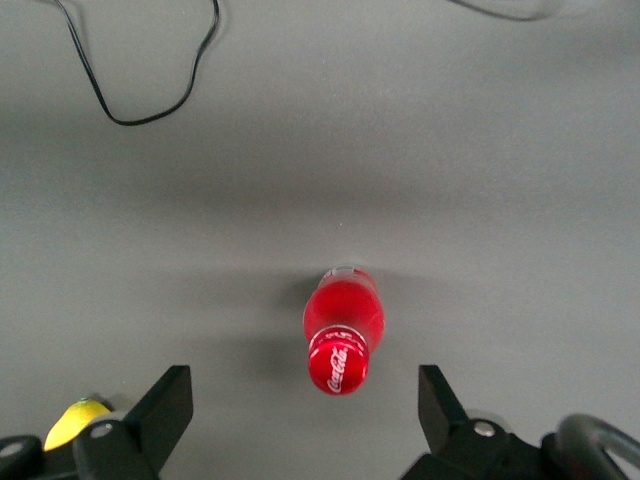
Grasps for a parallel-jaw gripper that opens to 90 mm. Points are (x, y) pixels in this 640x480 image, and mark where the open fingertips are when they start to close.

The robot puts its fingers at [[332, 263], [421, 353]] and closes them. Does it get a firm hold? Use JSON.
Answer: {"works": false, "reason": "slips"}

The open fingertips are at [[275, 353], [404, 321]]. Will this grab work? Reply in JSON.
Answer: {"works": true}

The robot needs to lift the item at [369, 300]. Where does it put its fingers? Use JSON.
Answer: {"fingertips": [[292, 324], [388, 334]]}

